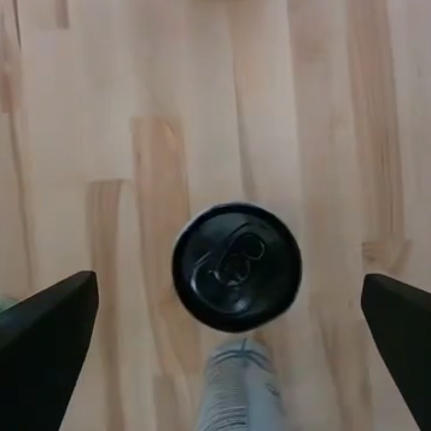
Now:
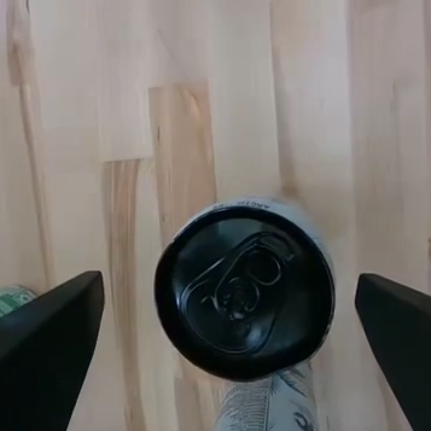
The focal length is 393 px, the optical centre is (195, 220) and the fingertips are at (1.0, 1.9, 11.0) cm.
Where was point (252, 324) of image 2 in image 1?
[246, 290]
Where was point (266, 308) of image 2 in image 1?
[254, 277]
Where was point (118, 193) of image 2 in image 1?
[102, 209]
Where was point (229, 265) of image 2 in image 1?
[227, 246]
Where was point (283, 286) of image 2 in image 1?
[265, 261]
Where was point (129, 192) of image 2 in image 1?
[112, 208]
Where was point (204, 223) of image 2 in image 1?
[207, 217]
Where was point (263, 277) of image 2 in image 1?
[252, 253]
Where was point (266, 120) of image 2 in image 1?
[231, 147]
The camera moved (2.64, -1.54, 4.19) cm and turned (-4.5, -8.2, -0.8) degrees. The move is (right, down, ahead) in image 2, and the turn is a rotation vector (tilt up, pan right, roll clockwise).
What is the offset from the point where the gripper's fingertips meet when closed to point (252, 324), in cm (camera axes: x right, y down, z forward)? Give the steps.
Match in image 1: (246, 290)
Lens distortion: small
With the camera's turn undone = (246, 290) rotated by (4.5, 8.2, 0.8) degrees = (303, 261)
Disparity in y = 261 - 324 = -63 px
Pixels from centre = 261 - 220 = 41 px
Depth = (focal length · move down - pixels from centre · move ahead) / disparity = (393 · (-1.54) - 41 · 4.19) / (-63) = (-605.22 - 171.79) / (-63) = -777.01 / (-63) = 12.3 cm
Right of the camera = (x - centre x) · depth / focal length = (252 - 195) · 12.3 / 393 = 1.8 cm
Down from the camera = (y - centre y) · depth / focal length = (324 - 220) · 12.3 / 393 = 3.3 cm
From the fingertips = (right, down, depth) - fingertips = (1.8, 3.3, 12.3) - (1.0, 1.9, 11.0) = (0.8, 1.4, 1.3) cm
Would closing now pinch that exact spot? maybe
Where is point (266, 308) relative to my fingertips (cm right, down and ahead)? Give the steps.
Match in image 1: (254, 277)
Lens distortion: small
With the camera's turn undone = (254, 277) rotated by (4.5, 8.2, 0.8) degrees = (312, 248)
Disparity in y = 248 - 308 = -60 px
Pixels from centre = 248 - 220 = 28 px
Depth = (focal length · move down - pixels from centre · move ahead) / disparity = (393 · (-1.54) - 28 · 4.19) / (-60) = (-605.22 - 117.32) / (-60) = -722.54 / (-60) = 12.0 cm
Right of the camera = (x - centre x) · depth / focal length = (266 - 195) · 12.0 / 393 = 2.2 cm
Down from the camera = (y - centre y) · depth / focal length = (308 - 220) · 12.0 / 393 = 2.7 cm
From the fingertips = (right, down, depth) - fingertips = (2.2, 2.7, 12.0) - (1.0, 1.9, 11.0) = (1.2, 0.8, 1.0) cm
Would closing now pinch that exact spot? maybe
